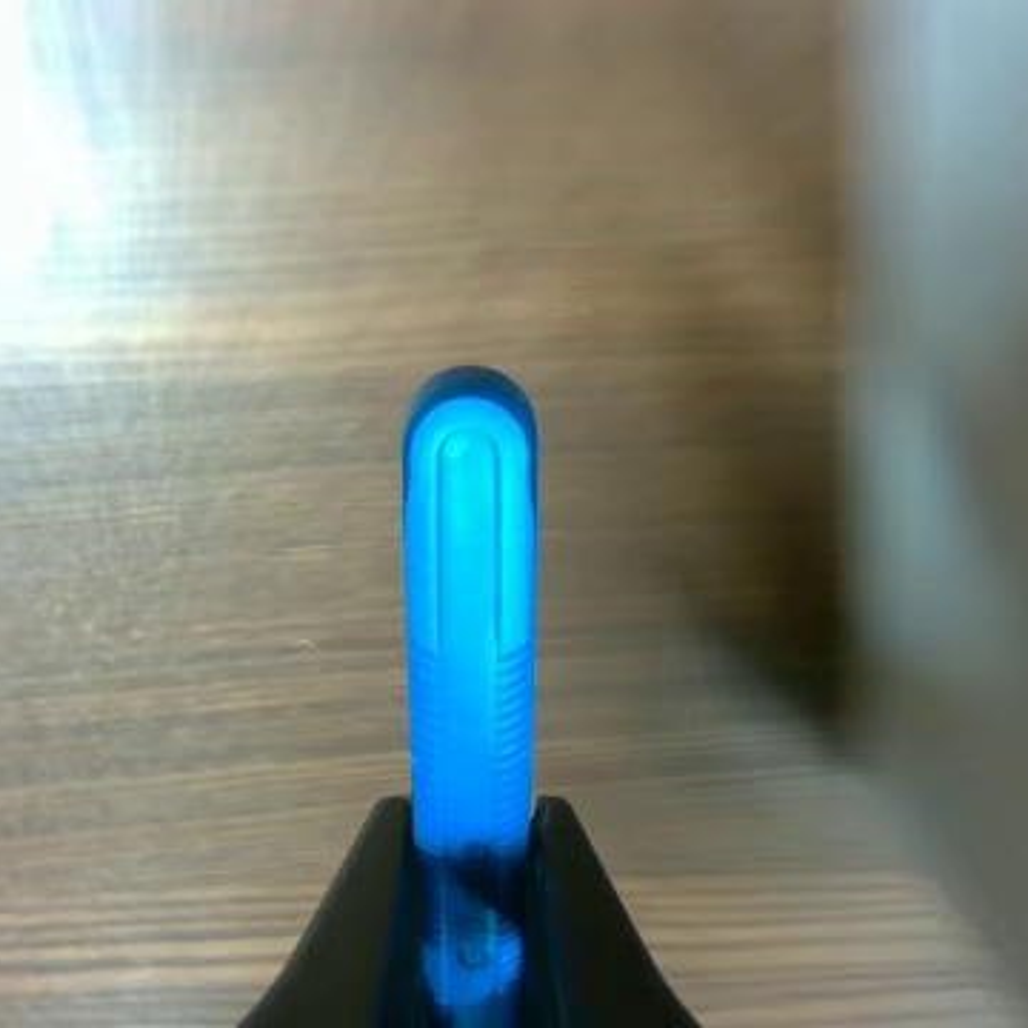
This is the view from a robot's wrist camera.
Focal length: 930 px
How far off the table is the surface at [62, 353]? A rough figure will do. 0 centimeters
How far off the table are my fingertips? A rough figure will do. 9 centimeters
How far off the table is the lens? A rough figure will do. 16 centimeters
